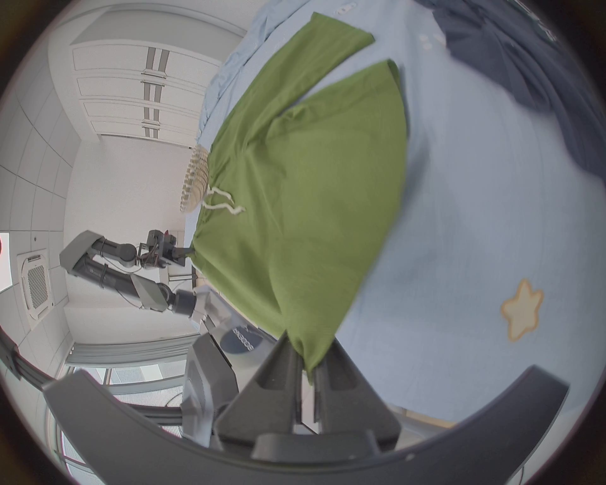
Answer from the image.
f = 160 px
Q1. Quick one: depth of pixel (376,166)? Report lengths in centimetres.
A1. 11.5 centimetres

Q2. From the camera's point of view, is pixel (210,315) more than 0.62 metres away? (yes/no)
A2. no

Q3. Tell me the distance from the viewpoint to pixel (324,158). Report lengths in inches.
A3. 5.9 inches

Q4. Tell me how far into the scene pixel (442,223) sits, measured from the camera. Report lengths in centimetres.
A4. 8.9 centimetres

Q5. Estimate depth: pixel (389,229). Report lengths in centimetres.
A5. 11.4 centimetres

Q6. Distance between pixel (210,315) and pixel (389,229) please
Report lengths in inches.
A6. 18.6 inches

